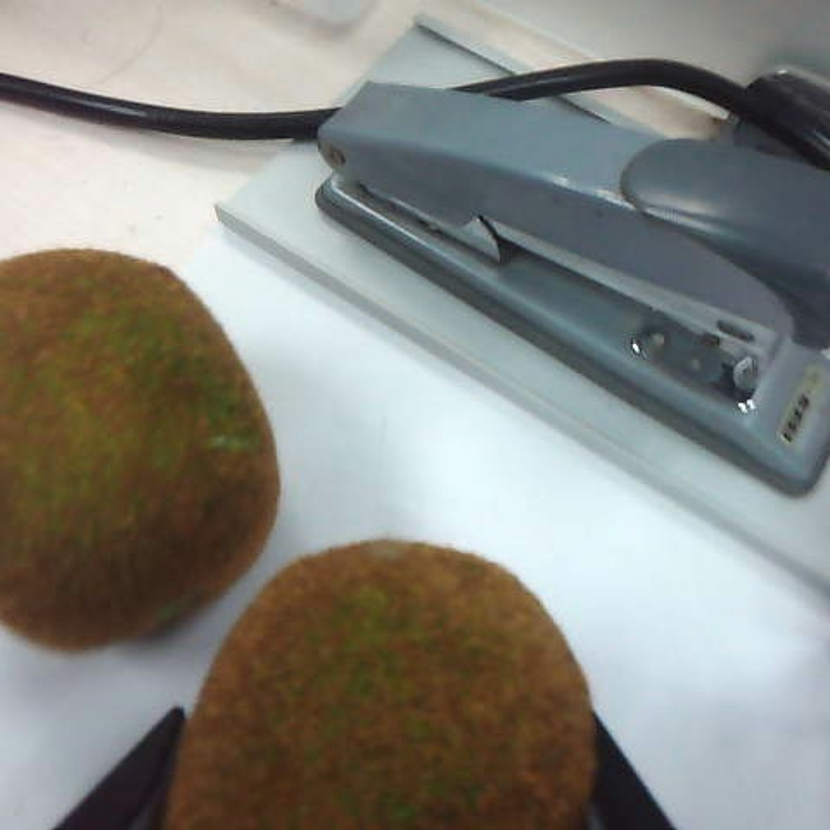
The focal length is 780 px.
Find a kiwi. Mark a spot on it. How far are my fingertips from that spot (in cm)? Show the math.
Where the fingertips would meet: at (379, 718), depth ≈ 9.6 cm
Kiwi: at (383, 694), depth ≈ 8.0 cm
Forward = object depth - fingertip depth = 8.0 - 9.6 = -1.6 cm
Right of the fingertips ≈ 0.2 cm
Down from the fingertips ≈ -0.8 cm
Distance = √(forward² + right² + down²) = √((-1.6)² + 0.2² + (-0.8)²) = 1.8 cm
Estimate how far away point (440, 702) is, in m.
0.080
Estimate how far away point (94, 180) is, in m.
0.207
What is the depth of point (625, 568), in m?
0.168
